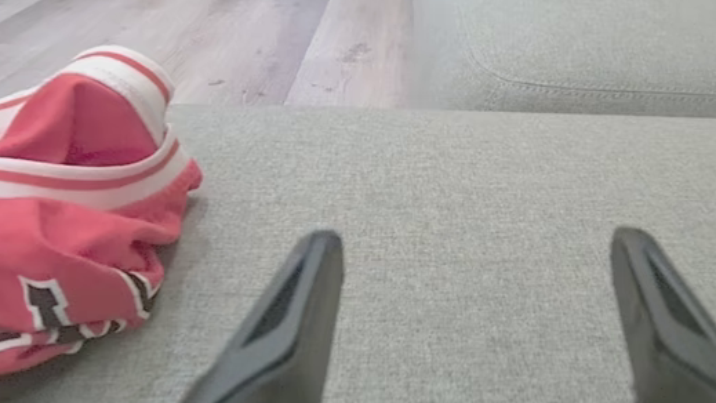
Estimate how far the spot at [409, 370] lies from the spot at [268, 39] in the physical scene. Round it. roughly 60 in
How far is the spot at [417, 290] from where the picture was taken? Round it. roughly 10 in
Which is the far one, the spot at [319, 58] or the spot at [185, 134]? the spot at [319, 58]
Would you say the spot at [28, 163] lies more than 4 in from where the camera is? yes
